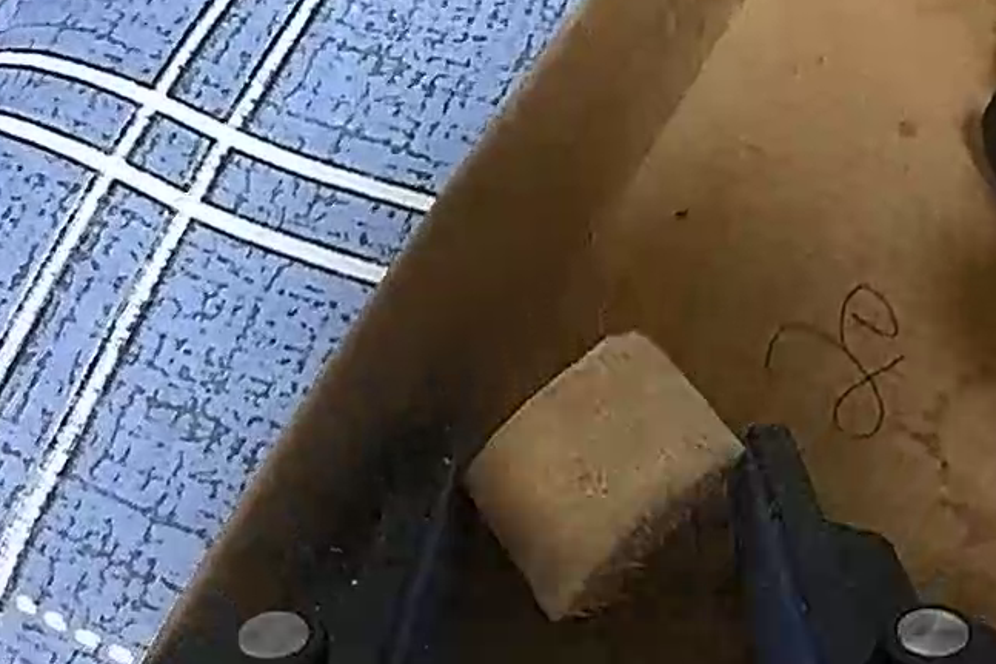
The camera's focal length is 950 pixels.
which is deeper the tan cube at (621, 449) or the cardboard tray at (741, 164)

The cardboard tray

